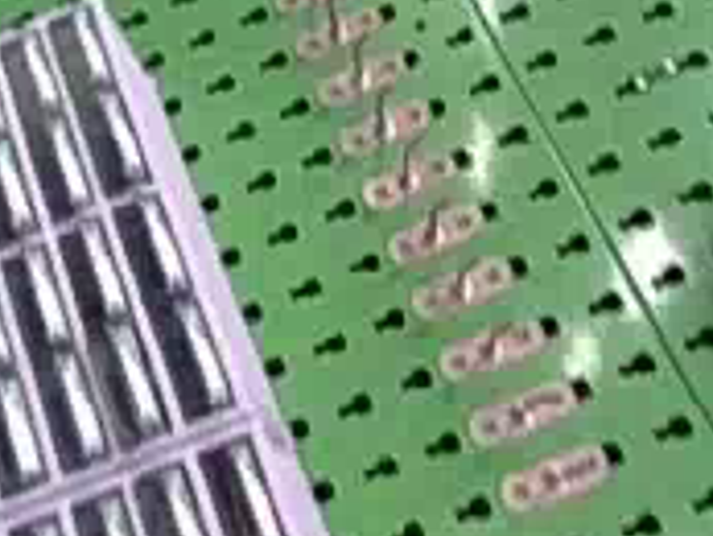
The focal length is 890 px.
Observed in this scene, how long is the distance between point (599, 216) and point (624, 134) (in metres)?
0.071

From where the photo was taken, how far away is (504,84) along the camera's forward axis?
0.744m

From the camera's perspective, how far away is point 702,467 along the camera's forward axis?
652 mm

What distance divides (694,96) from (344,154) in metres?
0.273

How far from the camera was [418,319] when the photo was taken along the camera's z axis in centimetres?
69.4

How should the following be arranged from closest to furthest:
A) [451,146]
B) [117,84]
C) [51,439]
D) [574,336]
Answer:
[51,439]
[117,84]
[574,336]
[451,146]

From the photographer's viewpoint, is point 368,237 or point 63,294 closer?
point 63,294

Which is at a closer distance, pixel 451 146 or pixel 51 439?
pixel 51 439

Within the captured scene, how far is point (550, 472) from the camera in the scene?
65.7 centimetres

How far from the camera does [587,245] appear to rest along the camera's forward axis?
70.3 centimetres

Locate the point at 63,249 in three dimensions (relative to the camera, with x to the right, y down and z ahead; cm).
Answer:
(-19.4, -1.2, 56.8)

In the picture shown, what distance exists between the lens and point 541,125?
731 millimetres

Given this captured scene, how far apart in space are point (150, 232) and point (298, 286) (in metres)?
0.169

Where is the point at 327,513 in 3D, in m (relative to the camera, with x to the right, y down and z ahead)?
(-0.023, 0.179, 0.657)

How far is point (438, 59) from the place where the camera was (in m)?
0.754

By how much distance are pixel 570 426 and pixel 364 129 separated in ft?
0.919

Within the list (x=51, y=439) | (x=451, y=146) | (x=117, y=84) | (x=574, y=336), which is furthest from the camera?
(x=451, y=146)

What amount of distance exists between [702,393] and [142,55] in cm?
52.6

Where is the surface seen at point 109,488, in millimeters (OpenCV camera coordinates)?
(-148, 132, 520)

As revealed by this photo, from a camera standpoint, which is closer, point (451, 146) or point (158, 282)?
point (158, 282)

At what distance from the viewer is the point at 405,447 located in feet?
2.191

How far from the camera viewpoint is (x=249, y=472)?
517 mm

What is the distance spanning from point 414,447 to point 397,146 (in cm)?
24.0
